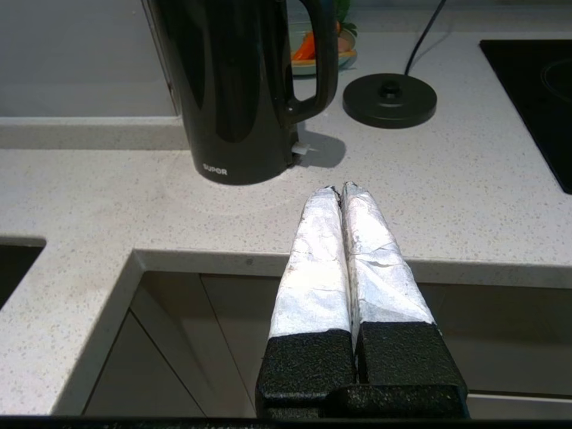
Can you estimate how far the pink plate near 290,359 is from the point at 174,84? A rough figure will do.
no pink plate in this image

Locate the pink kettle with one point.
not in frame

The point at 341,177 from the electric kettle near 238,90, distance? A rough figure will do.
0.17 m

